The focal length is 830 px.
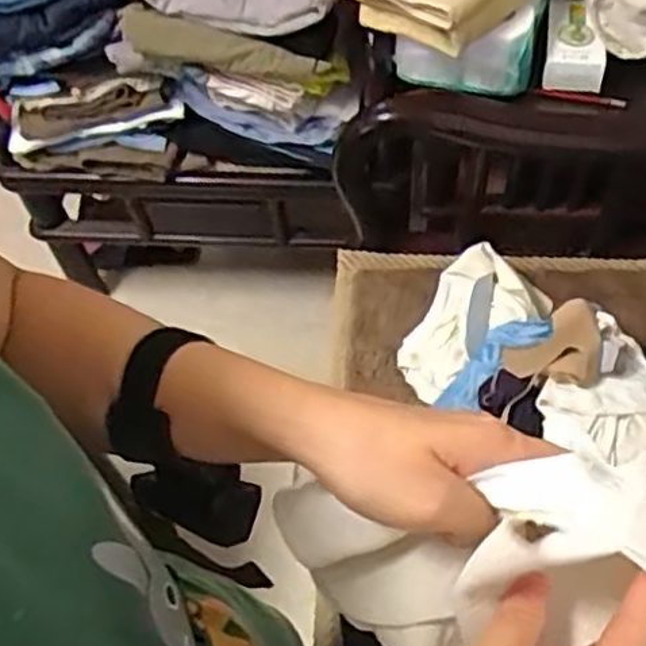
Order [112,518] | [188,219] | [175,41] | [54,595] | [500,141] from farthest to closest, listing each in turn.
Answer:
[188,219]
[175,41]
[500,141]
[112,518]
[54,595]

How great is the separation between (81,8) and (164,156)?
0.826 feet

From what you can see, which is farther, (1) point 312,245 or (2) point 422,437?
(1) point 312,245

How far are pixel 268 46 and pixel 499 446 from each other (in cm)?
96.5

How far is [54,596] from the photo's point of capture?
0.326m

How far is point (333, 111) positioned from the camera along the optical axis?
1.309 metres

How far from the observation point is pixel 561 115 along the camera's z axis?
1109 millimetres

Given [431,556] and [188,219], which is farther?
[188,219]

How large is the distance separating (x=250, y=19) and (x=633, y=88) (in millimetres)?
555

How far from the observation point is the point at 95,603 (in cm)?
35.0

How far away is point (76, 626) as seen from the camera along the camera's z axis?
33.5cm

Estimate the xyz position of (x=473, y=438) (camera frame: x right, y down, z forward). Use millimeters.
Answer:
(65, 50, 350)

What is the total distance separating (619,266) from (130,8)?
77.9 cm

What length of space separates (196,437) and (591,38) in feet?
3.182

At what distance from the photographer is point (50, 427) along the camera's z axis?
348 millimetres

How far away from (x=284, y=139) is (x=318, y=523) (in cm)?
103.3

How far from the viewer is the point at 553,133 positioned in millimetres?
1072

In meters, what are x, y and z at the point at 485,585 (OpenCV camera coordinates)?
(0.066, 0.106, 0.324)

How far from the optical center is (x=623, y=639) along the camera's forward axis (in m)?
0.304

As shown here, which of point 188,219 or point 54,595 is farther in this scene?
point 188,219

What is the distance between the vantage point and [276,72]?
4.013ft

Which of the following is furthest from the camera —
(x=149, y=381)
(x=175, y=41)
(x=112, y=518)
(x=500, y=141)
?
(x=175, y=41)

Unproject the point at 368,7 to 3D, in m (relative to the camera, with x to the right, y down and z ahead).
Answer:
(0.062, -0.409, 1.126)
